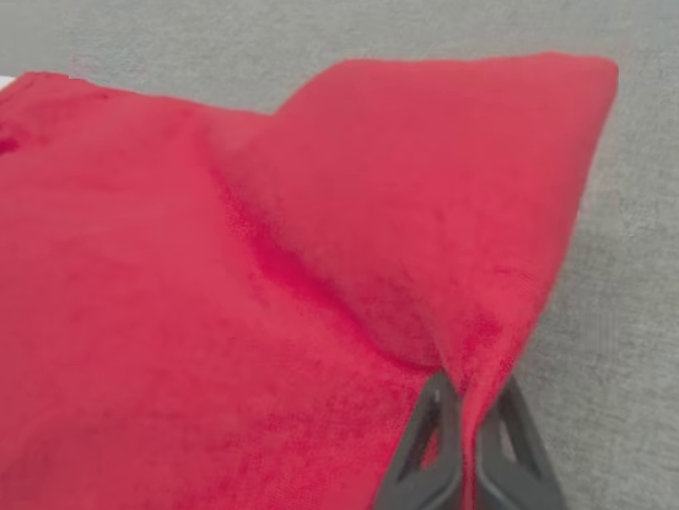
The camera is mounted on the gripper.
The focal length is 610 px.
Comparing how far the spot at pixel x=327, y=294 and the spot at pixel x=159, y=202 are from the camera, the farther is the spot at pixel x=159, y=202.
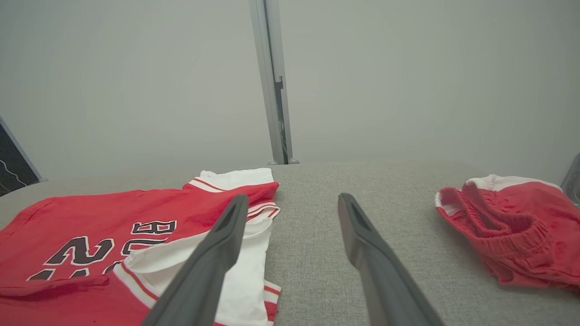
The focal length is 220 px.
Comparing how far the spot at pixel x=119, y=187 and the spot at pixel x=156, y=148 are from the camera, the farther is the spot at pixel x=156, y=148.
